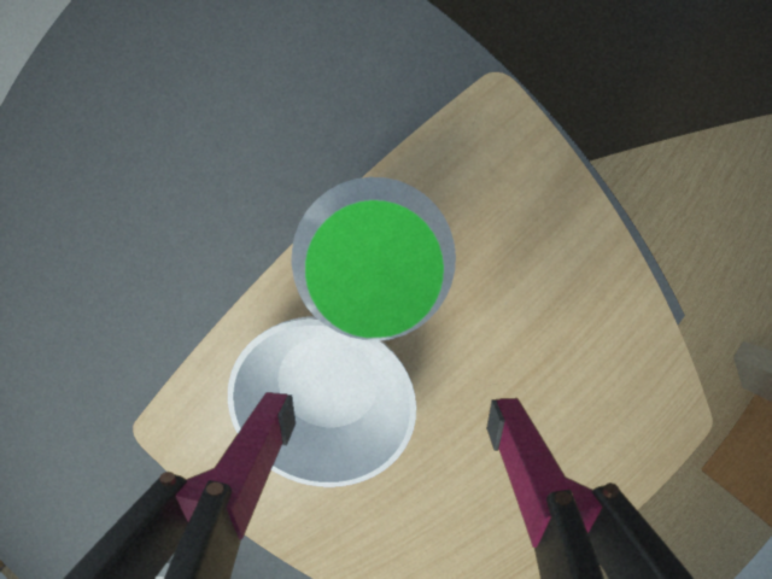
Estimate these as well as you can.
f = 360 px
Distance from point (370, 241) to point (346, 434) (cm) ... 14.6
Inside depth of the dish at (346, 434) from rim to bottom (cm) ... 3.3
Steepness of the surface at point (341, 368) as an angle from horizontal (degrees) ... 0
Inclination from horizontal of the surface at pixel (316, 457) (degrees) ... 67
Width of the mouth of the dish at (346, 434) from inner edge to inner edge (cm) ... 8.3
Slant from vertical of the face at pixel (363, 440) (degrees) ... 32
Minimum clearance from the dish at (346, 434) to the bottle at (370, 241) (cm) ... 0.6
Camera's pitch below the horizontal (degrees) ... 81
